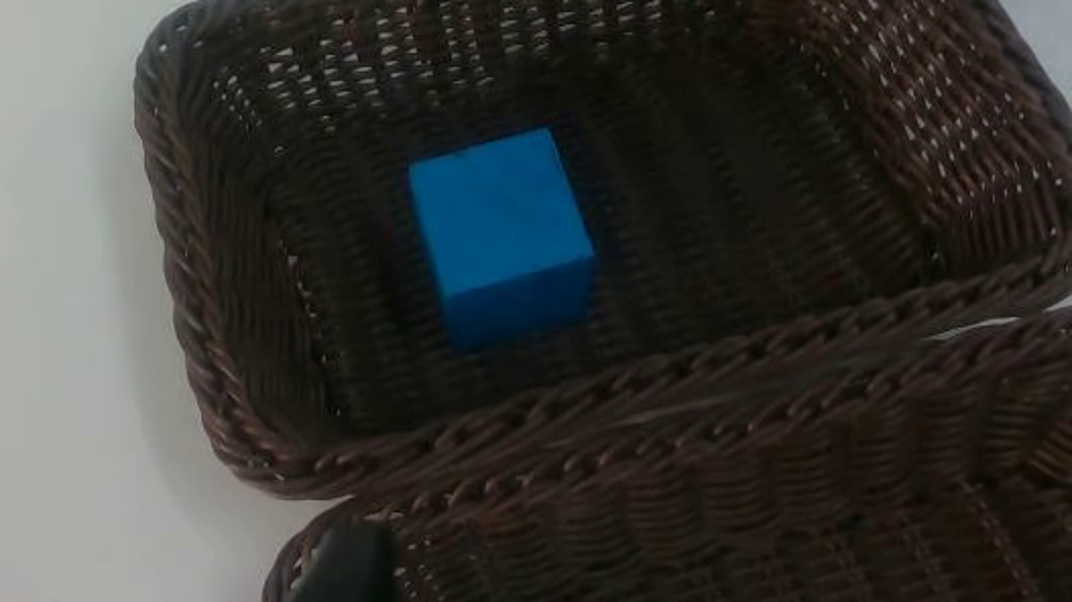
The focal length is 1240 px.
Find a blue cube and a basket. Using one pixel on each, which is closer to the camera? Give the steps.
Blue cube: pixel (505, 234), depth ≈ 39.6 cm
Basket: pixel (802, 116), depth ≈ 47.7 cm
Depths: 39.6 < 47.7
Answer: blue cube
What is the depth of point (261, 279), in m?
0.427
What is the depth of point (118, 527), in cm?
42.1
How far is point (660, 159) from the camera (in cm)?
47.0
